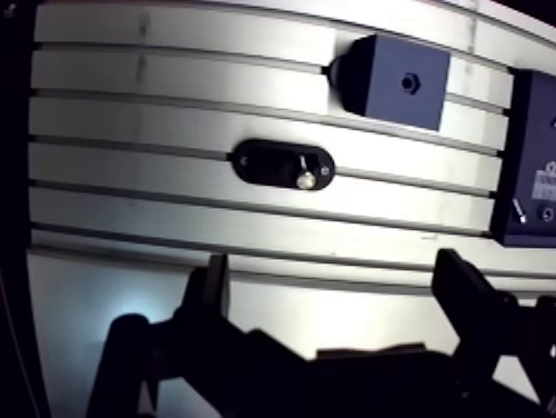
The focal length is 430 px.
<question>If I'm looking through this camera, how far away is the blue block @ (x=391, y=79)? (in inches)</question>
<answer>14</answer>
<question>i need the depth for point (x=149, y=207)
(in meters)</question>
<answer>0.43</answer>
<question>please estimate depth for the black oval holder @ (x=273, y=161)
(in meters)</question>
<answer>0.42</answer>
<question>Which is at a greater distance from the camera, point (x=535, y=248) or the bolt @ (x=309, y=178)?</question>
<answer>point (x=535, y=248)</answer>
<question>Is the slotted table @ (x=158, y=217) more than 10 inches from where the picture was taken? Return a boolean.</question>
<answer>True</answer>
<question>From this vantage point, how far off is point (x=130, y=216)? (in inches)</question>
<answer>17</answer>
